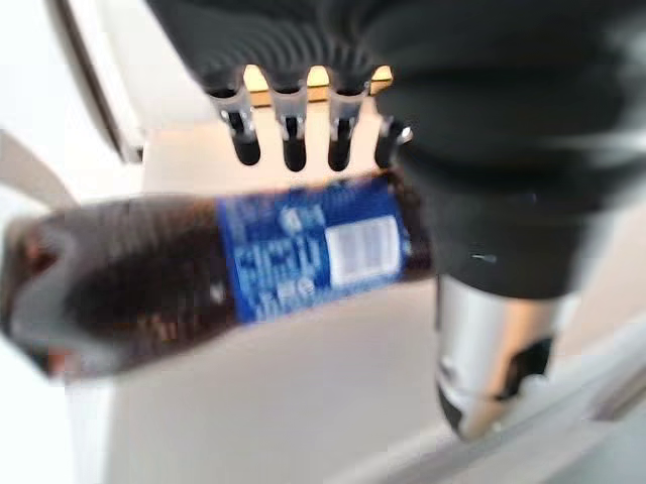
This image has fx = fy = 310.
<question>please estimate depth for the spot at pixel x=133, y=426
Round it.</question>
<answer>About 16 centimetres</answer>
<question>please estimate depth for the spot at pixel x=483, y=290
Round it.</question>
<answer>About 7 centimetres</answer>
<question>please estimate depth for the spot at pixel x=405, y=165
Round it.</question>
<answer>About 7 centimetres</answer>
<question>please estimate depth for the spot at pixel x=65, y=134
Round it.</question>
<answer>About 21 centimetres</answer>
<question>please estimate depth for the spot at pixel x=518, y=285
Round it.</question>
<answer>About 6 centimetres</answer>
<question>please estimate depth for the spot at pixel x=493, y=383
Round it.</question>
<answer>About 8 centimetres</answer>
